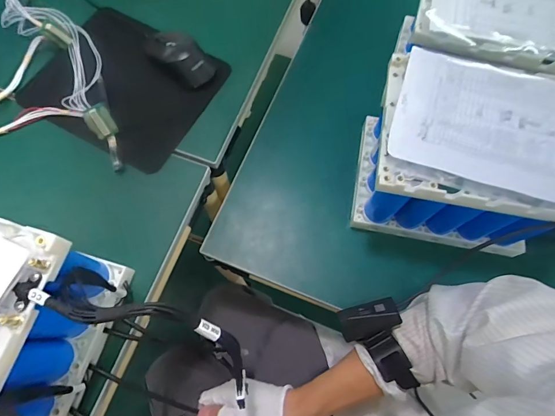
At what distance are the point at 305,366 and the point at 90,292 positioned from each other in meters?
0.348

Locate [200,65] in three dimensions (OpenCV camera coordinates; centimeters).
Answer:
(-10.7, -19.9, 51.0)

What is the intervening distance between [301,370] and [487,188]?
0.392m

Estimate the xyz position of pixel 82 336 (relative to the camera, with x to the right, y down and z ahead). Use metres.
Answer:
(-0.205, 0.136, 0.387)

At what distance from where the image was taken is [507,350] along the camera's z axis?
311 mm

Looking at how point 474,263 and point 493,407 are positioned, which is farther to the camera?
point 474,263

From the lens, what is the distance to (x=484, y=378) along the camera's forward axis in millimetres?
326

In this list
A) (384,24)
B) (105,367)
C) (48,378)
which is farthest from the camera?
(384,24)

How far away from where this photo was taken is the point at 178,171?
1.569 ft

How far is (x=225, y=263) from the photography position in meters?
0.520

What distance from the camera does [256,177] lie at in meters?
0.571

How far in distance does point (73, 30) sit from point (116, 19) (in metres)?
0.063

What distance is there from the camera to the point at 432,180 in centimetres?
39.2

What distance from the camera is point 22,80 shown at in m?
0.513

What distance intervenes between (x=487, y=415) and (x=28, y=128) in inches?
23.99

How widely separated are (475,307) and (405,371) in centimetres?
10.7

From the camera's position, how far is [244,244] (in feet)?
1.739

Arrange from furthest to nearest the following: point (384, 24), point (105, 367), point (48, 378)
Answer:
point (384, 24) → point (105, 367) → point (48, 378)

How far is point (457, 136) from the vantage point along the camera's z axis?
1.296ft

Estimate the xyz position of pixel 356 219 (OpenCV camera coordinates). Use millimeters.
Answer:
(112, 16, 516)

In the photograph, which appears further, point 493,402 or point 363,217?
point 363,217

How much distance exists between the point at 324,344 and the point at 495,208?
13.95 inches

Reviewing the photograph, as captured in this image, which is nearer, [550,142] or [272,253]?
[550,142]
